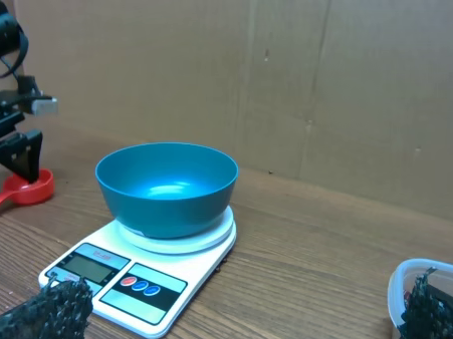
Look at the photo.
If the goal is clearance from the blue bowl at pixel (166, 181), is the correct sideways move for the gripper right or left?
right
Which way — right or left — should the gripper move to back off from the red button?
right
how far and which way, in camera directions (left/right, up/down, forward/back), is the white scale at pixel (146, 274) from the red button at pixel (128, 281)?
right by 0.6 in, up by 0.2 in and forward by 0.4 in
